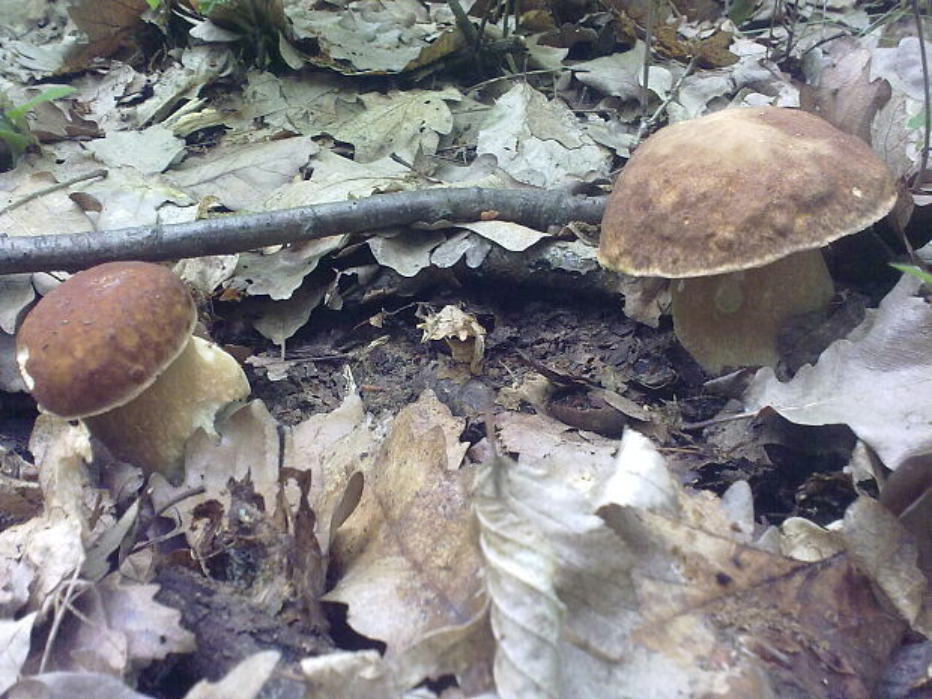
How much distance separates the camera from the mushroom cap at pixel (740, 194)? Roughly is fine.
About 33 cm.
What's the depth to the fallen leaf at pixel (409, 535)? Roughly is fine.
Close to 30 cm.
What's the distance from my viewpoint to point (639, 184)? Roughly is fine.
Point (639, 184) sits about 35 cm away.
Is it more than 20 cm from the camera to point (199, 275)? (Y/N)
Y
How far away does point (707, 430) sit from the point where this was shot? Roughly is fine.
Around 36 cm.
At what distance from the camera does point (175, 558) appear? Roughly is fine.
30 cm, roughly.
